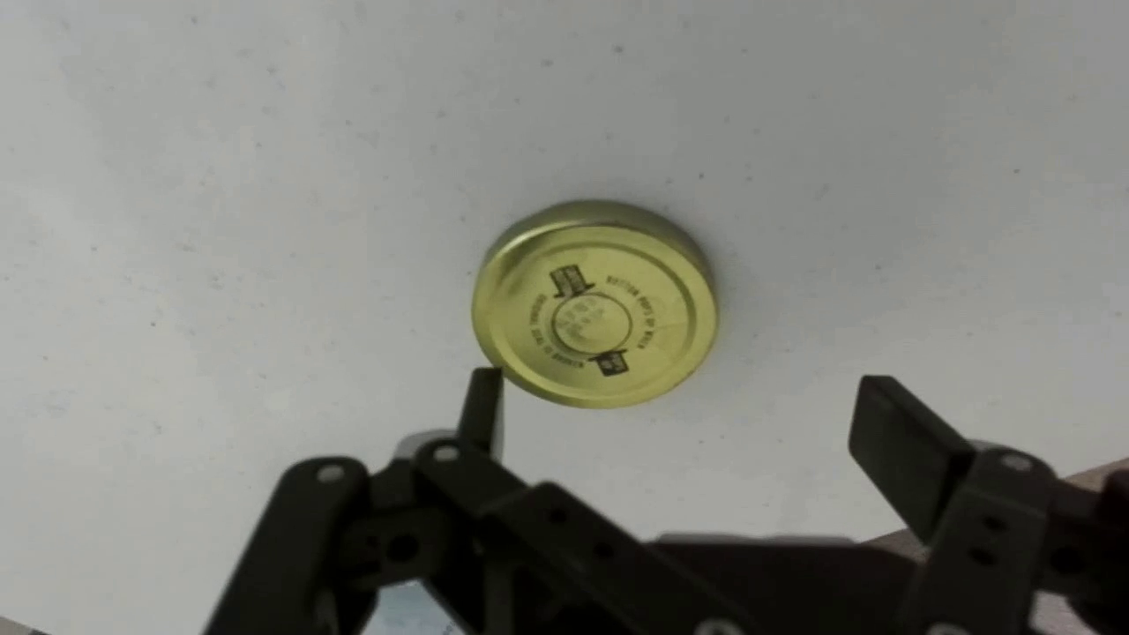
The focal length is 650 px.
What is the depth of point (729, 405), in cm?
20.7
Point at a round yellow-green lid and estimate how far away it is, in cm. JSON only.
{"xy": [594, 311], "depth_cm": 17.3}
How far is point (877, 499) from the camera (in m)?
0.234
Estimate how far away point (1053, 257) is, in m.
0.165
